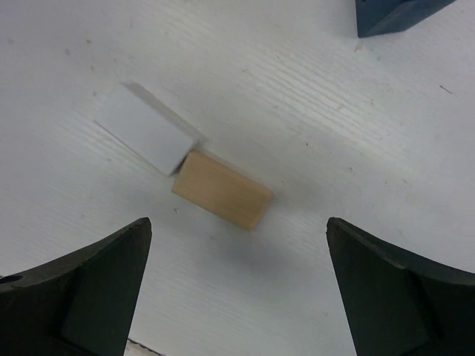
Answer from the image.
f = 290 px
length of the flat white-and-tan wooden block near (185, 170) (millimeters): 59
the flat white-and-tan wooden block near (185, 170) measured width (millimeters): 31
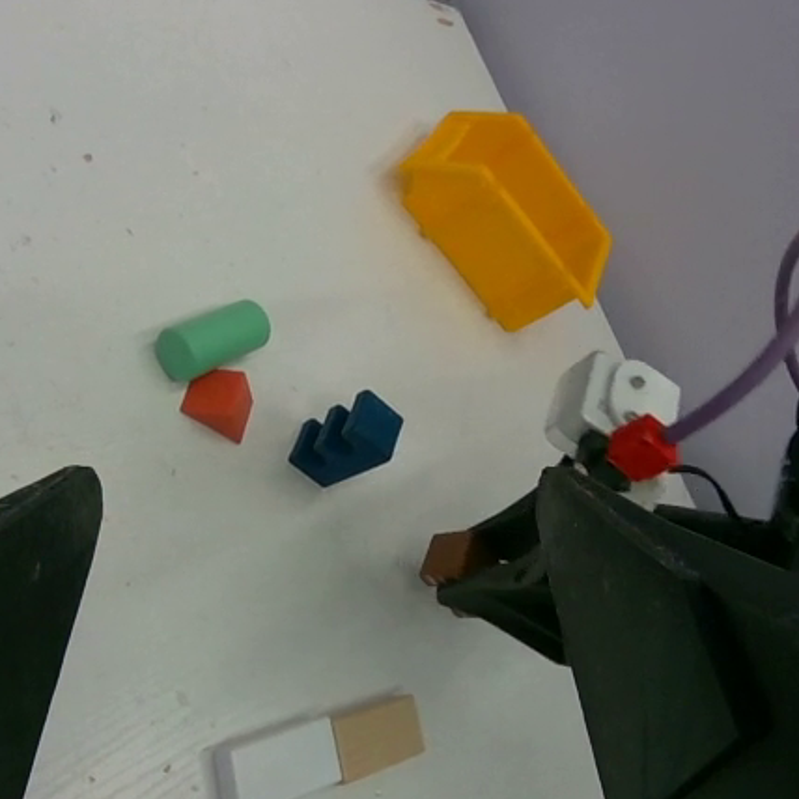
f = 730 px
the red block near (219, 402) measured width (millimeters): 35
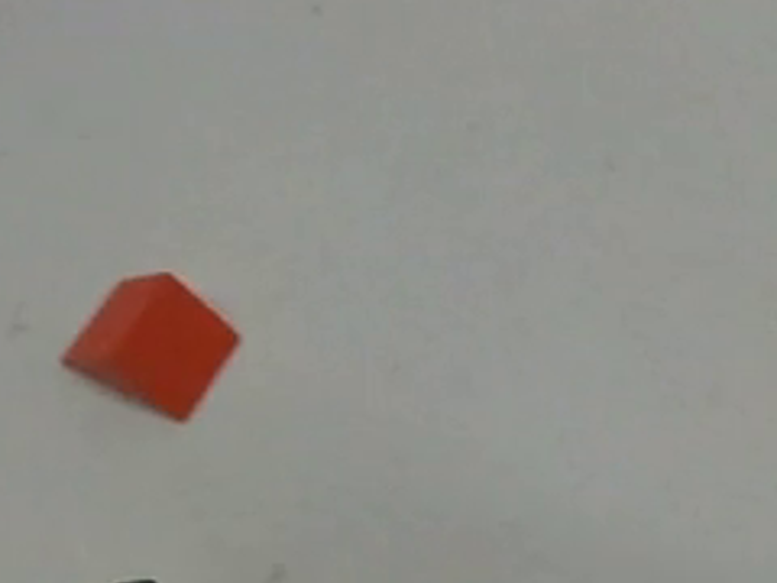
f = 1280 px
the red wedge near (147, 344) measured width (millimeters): 33
